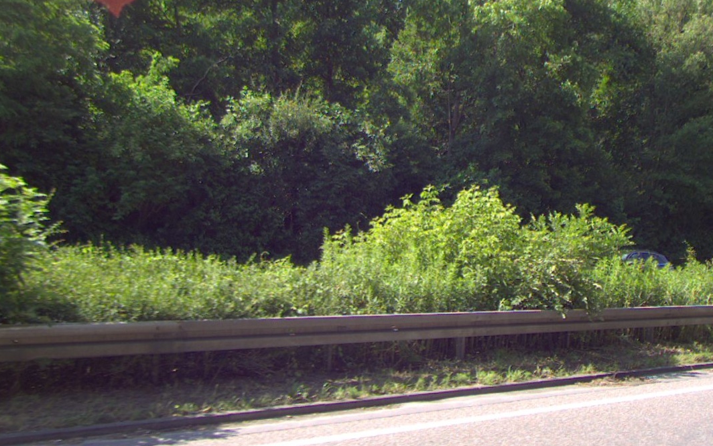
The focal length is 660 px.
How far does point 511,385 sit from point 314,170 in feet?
60.8

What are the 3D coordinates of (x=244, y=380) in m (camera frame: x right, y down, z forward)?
(-1.16, 1.56, 6.69)

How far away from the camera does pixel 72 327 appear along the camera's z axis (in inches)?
229

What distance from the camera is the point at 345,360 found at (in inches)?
296

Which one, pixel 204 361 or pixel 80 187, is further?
pixel 80 187

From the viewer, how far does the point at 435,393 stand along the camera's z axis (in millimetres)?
7184

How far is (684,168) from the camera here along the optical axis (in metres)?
37.2

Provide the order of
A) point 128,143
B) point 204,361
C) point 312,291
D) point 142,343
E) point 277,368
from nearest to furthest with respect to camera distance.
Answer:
1. point 142,343
2. point 204,361
3. point 277,368
4. point 312,291
5. point 128,143

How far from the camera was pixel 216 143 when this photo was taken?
79.8 feet

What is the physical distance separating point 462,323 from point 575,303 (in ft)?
7.16

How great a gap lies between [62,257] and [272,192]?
17.4 m

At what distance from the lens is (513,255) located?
955cm

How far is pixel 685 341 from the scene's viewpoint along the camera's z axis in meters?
10.6

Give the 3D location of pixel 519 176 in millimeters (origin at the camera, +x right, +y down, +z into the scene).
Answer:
(7765, -2131, 31881)

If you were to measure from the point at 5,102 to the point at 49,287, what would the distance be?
53.3 ft

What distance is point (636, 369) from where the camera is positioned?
9087 mm

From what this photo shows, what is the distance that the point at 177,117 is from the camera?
78.6ft

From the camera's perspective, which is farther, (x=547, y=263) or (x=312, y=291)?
(x=547, y=263)

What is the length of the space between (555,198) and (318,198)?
1330 centimetres

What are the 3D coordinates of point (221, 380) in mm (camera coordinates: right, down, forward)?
(-1403, 1568, 6738)

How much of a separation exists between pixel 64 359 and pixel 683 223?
135 feet

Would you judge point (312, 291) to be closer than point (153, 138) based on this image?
Yes

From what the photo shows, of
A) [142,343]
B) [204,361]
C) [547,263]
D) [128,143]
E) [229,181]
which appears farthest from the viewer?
[229,181]
